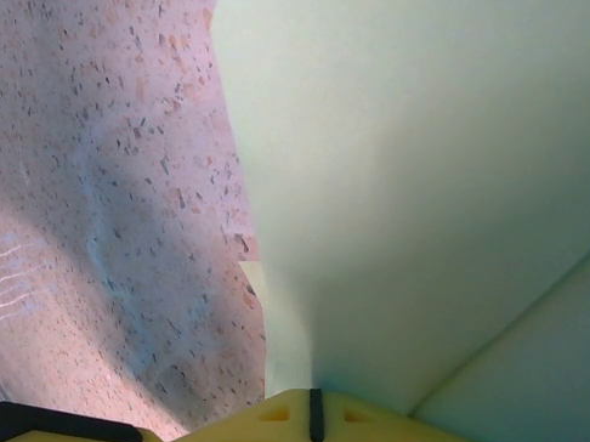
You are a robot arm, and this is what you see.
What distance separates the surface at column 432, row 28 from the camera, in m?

0.05 m

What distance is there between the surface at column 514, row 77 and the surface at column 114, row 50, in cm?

9 cm

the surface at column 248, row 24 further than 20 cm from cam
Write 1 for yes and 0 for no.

0

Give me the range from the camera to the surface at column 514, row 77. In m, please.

0.05 m

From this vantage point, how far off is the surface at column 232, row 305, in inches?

4 in

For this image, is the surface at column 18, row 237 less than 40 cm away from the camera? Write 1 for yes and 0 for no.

1

